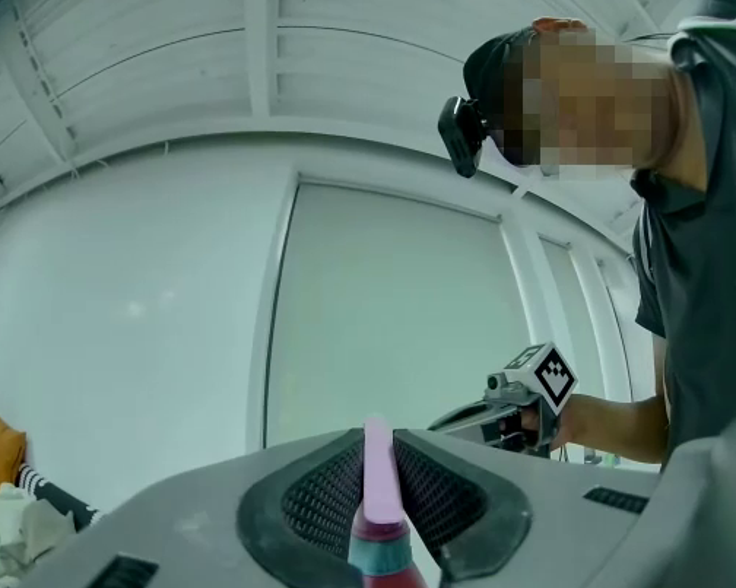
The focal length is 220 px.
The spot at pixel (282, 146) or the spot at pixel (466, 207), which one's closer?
the spot at pixel (282, 146)
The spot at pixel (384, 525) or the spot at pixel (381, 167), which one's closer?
the spot at pixel (384, 525)
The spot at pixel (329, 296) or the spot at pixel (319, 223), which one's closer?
the spot at pixel (329, 296)
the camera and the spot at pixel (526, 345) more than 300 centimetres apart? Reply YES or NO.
NO
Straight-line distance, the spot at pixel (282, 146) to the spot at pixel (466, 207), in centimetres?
approx. 136 centimetres
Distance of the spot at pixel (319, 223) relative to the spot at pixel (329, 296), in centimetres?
approx. 47 centimetres
